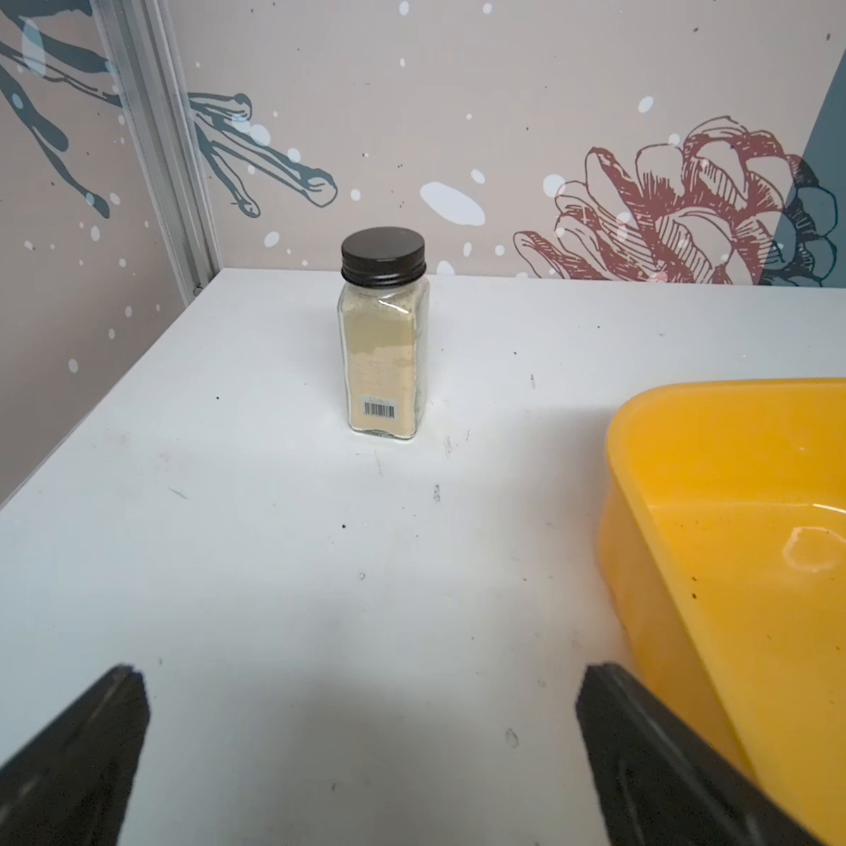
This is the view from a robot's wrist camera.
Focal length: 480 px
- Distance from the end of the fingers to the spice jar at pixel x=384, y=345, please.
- 169 mm
